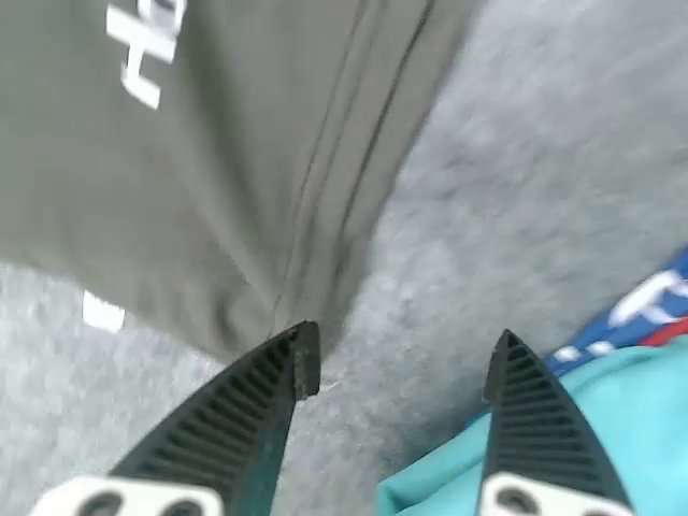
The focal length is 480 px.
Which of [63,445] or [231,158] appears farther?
[63,445]

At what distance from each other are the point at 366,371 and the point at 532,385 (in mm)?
112

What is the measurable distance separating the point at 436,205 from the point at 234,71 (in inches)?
3.37

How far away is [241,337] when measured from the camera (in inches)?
7.83

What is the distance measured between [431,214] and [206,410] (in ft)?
0.382

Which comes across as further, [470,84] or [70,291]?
[70,291]

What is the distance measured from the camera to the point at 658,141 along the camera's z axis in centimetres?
17.9

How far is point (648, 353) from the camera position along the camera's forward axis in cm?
18.0

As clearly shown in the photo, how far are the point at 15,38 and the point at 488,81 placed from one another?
0.158m

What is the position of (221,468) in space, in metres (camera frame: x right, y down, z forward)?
(-0.023, 0.036, 0.083)

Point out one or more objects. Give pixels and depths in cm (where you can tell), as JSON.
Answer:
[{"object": "teal shirt", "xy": [602, 431]}, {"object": "dark shirt", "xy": [216, 161], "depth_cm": 17.4}]

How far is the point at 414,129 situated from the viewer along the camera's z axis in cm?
17.3

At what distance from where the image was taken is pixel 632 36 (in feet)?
0.542

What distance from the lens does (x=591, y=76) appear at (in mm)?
169

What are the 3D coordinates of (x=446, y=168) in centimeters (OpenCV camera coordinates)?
(3.4, -3.3, 17.8)

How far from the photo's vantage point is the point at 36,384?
0.659 feet

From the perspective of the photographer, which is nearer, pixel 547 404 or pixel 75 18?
pixel 547 404

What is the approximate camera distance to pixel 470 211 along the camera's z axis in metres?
0.185
